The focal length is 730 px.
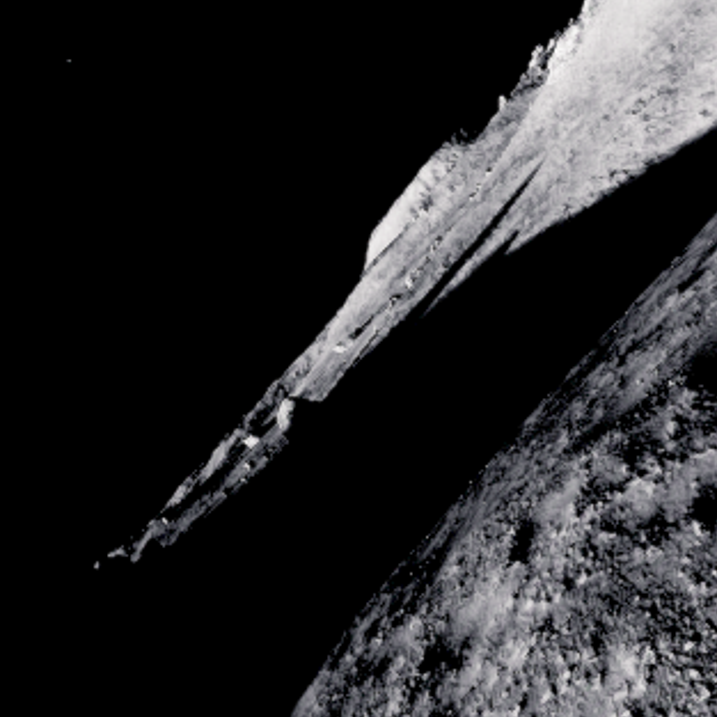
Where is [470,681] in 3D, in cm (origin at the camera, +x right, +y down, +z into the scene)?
(69, 190, 425)

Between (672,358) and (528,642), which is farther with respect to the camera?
(672,358)

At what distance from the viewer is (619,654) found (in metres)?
2.98

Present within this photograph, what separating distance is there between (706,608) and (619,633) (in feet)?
1.79

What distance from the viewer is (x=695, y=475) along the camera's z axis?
3538 mm

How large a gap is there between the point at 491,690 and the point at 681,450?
5.54 feet

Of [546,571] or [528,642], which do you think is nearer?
[528,642]

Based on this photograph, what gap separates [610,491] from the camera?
440 cm

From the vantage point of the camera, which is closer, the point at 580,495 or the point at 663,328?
the point at 580,495

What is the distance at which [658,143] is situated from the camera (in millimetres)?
37168

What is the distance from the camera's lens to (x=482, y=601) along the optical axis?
518cm

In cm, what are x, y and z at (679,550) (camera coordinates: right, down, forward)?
(149, 89, 314)

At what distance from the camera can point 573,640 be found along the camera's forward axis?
3430 millimetres

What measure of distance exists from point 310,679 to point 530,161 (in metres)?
75.0

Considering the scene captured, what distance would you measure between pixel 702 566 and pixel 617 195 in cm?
3842

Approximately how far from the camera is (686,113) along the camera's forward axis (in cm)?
3583

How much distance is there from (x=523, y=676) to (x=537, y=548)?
1.37 metres

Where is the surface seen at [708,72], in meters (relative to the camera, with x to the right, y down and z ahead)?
(18.72, -15.26, 36.06)

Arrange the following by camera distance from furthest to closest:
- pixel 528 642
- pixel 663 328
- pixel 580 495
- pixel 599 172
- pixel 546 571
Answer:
1. pixel 599 172
2. pixel 663 328
3. pixel 580 495
4. pixel 546 571
5. pixel 528 642

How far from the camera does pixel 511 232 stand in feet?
203

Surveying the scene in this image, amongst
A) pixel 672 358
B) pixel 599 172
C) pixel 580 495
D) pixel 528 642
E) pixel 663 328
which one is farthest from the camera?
pixel 599 172

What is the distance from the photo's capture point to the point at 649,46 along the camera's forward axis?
181 ft

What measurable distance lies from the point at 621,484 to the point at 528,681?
1378mm
